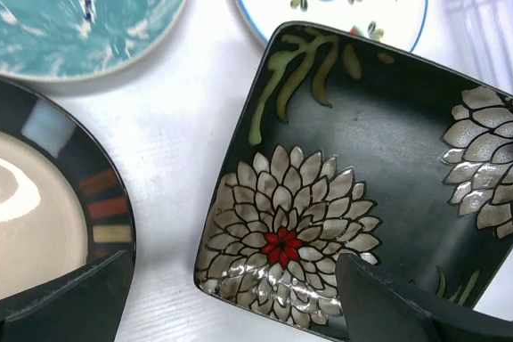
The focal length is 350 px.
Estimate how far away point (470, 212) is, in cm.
21.9
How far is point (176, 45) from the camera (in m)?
0.28
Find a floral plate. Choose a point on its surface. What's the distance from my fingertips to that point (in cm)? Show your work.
Where the fingertips would meet: at (234, 258), depth ~ 14.9 cm
Floral plate: at (370, 151), depth ~ 21.2 cm
Forward = object depth - fingertip depth = 21.2 - 14.9 = 6.3 cm
Right of the fingertips ~ 8.1 cm
Down from the fingertips ~ -5.8 cm
Straight-line distance = sqrt(forward**2 + right**2 + down**2) = sqrt(6.3**2 + 8.1**2 + (-5.8)**2) = 11.8 cm
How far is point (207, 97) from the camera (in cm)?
28.4
